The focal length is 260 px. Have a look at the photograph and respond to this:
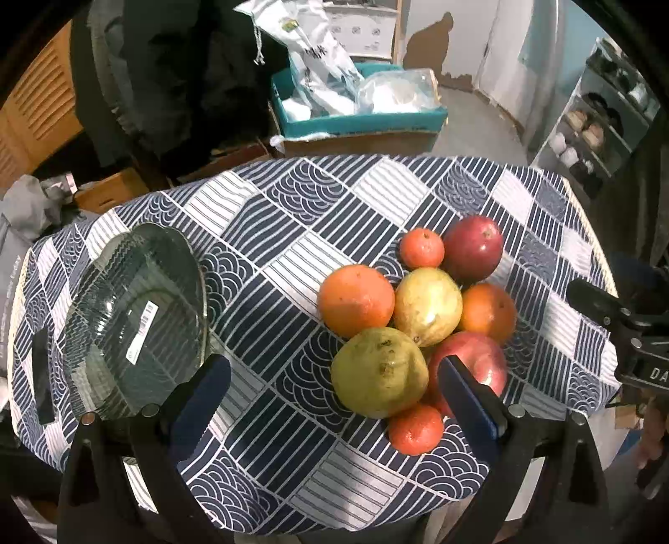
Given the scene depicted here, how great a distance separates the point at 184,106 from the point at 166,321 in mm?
450

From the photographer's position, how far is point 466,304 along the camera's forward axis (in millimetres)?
212

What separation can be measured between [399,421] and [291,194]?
9.88 inches

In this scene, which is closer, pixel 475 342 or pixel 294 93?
pixel 475 342

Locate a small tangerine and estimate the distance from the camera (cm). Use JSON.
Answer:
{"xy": [422, 248], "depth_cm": 23.3}

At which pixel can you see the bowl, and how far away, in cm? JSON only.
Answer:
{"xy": [138, 317], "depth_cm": 23.1}

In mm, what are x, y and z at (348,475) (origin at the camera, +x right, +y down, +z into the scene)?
(13, 157, 165)

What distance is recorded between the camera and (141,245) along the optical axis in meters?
0.233

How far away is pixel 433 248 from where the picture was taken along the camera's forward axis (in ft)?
0.759

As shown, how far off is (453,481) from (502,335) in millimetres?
137

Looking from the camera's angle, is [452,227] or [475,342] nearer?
[475,342]

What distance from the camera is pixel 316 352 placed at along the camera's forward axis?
21.7cm

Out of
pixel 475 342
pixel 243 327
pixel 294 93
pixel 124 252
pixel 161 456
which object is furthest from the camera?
pixel 294 93

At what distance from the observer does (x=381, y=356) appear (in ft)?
0.494

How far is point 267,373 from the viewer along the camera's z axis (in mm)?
196

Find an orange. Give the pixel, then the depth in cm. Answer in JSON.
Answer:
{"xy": [355, 300], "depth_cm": 18.9}

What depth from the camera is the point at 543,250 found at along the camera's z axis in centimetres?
28.1

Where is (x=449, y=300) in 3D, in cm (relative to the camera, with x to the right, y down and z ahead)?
(9.3, 1.4, 19.0)

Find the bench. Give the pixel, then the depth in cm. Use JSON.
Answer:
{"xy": [368, 201], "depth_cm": 28.8}

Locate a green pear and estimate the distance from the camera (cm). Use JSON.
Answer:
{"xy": [379, 373], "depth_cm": 14.7}

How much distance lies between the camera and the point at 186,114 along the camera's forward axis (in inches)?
15.29

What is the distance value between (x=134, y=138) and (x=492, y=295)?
72.3 centimetres

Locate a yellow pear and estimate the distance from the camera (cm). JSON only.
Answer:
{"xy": [427, 306], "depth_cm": 18.6}
